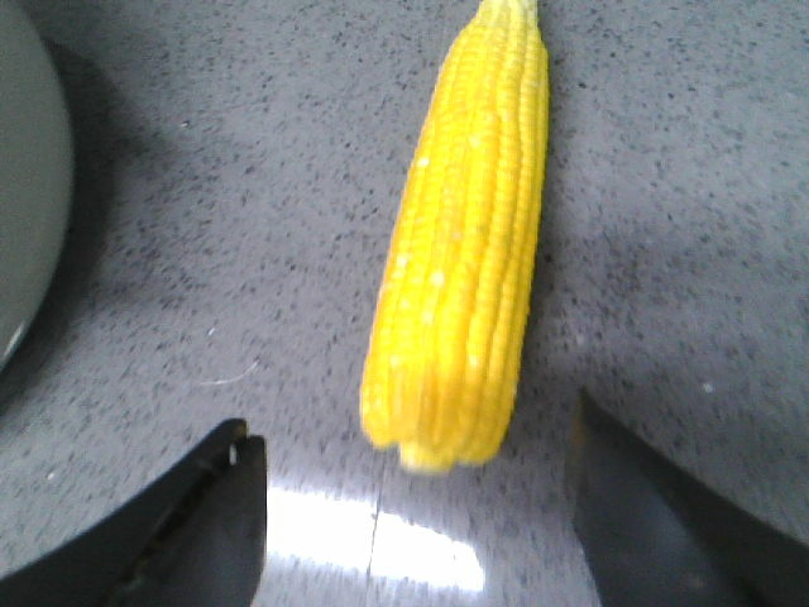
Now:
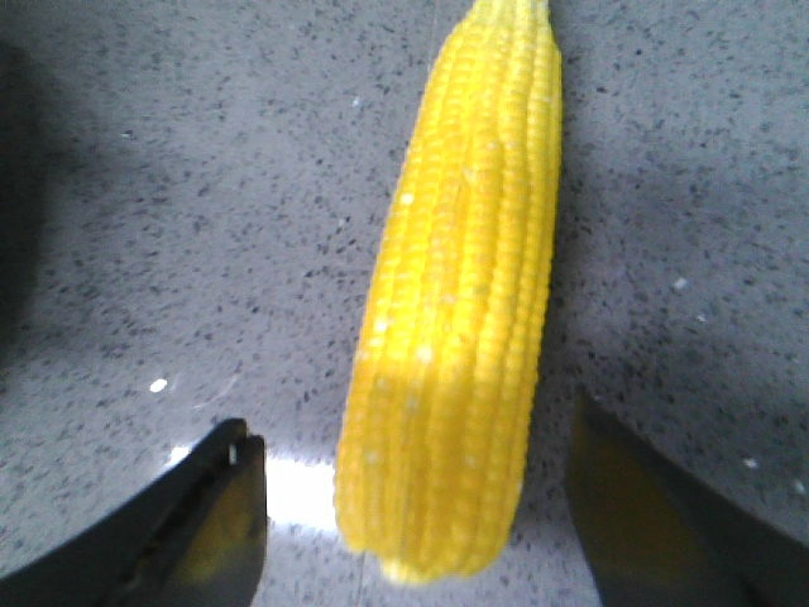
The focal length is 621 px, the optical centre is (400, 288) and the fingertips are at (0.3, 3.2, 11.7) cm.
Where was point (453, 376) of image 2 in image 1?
[460, 296]
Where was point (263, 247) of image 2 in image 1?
[300, 215]
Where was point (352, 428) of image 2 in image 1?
[378, 342]
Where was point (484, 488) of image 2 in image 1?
[485, 386]
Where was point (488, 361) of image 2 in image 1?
[488, 285]
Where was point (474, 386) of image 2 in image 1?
[477, 304]
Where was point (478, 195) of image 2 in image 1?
[480, 155]
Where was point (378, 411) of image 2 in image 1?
[400, 326]
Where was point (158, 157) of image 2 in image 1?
[212, 142]
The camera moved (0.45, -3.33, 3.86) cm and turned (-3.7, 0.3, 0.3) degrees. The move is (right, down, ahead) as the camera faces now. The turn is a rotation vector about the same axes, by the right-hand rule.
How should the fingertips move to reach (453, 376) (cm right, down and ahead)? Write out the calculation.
Same point in image 1: (460, 296)
Lens distortion: small
Without the rotation = (460, 296) rotated by (3.7, -0.3, -0.3) degrees = (457, 256)
Shift in y = 256 − 376 = -120 px
Pixels from centre = 256 − 288 = -32 px
Depth = (focal length × move down − pixels from centre × move ahead) / shift = (621 × (-3.33) − (-32) × 3.86) / (-120) = (-2067.93 − (-123.52)) / (-120) = -1944.41 / (-120) = 16.2 cm
Right of the camera = (x − centre x) × depth / focal length = (453 − 400) × 16.2 / 621 = 1.4 cm
Down from the camera = (y − centre y) × depth / focal length = (376 − 288) × 16.2 / 621 = 2.3 cm
From the fingertips = (right, down, depth) − fingertips = (1.4, 2.3, 16.2) − (0.3, 3.2, 11.7) = (1.1, -0.9, 4.5) cm
Between the fingers? no
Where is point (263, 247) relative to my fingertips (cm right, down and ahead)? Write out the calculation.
Same point in image 1: (300, 215)
Lens distortion: small
Without the rotation = (300, 215) rotated by (3.7, -0.3, -0.3) degrees = (295, 174)
Shift in y = 174 − 247 = -73 px
Pixels from centre = 174 − 288 = -114 px
Depth = (focal length × move down − pixels from centre × move ahead) / shift = (621 × (-3.33) − (-114) × 3.86) / (-73) = (-2067.93 − (-440.04)) / (-73) = -1627.89 / (-73) = 22.3 cm
Right of the camera = (x − centre x) × depth / focal length = (263 − 400) × 22.3 / 621 = -4.9 cm
Down from the camera = (y − centre y) × depth / focal length = (247 − 288) × 22.3 / 621 = -1.5 cm
From the fingertips = (right, down, depth) − fingertips = (-4.9, -1.5, 22.3) − (0.3, 3.2, 11.7) = (-5.2, -4.7, 10.6) cm
Between the fingers? no
